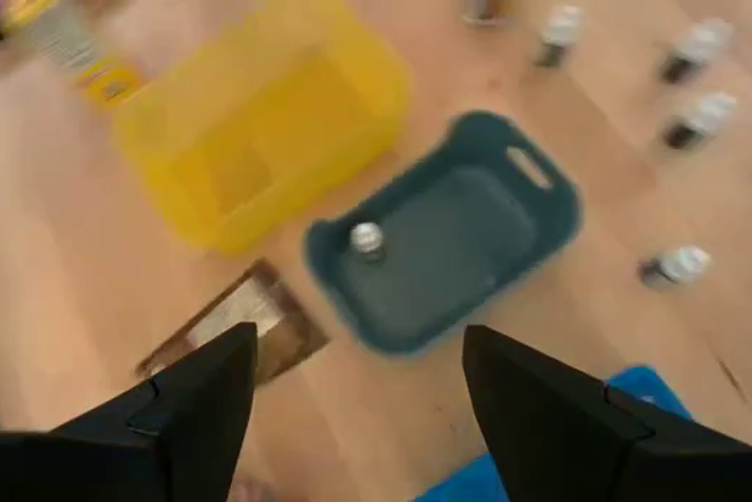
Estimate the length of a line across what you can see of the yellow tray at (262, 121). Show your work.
Actual span: about 13.6 cm
Edge pixels: (213, 42), (320, 194)
Apparent span = sqrt((320 - 213)^2 + (194 - 42)^2) = 186 px
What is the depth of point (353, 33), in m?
0.332
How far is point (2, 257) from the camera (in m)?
0.402
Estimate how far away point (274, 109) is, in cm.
38.6
